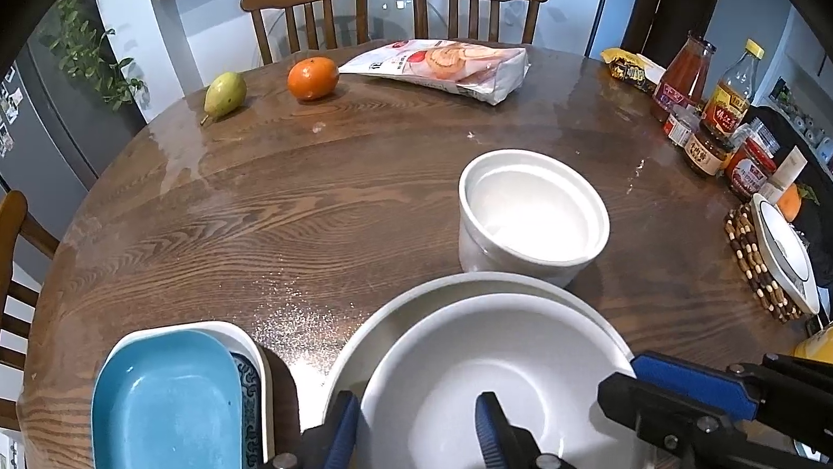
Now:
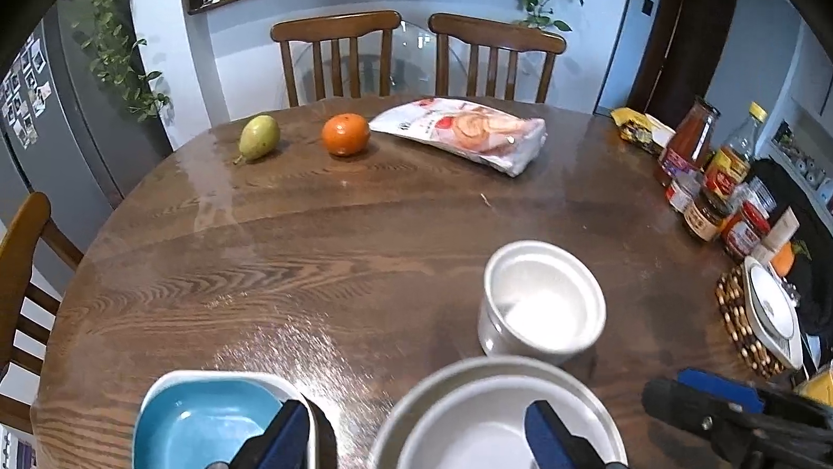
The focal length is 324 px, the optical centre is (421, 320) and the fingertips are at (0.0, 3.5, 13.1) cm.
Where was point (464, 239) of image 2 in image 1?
[443, 164]
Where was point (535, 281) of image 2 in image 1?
[523, 192]
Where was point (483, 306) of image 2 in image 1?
[461, 219]
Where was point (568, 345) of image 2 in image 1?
[567, 258]
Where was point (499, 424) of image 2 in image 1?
[492, 361]
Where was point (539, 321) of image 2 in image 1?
[531, 233]
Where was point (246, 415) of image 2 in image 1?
[201, 373]
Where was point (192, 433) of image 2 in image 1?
[149, 400]
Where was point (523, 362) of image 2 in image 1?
[510, 279]
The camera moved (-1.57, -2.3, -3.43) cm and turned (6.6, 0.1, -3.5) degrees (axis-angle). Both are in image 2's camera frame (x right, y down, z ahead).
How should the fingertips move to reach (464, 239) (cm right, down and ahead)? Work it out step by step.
Match in image 1: (443, 164)
Lens distortion: too large to triangulate
Depth by eye ≈ 29.8 cm
Right of the camera ≈ 4.1 cm
Down from the camera ≈ -7.6 cm
From the fingertips = (right, down, depth) - fingertips = (4.1, -7.6, 29.8) - (0.0, 3.5, 13.1) = (4.1, -11.1, 16.7) cm
Between the fingers? no
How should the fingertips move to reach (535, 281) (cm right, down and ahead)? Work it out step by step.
Match in image 1: (523, 192)
Lens distortion: too large to triangulate
Depth by eye ≈ 22.5 cm
Right of the camera ≈ 8.3 cm
Down from the camera ≈ -2.8 cm
From the fingertips = (right, down, depth) - fingertips = (8.3, -2.8, 22.5) - (0.0, 3.5, 13.1) = (8.3, -6.3, 9.4) cm
Between the fingers? no
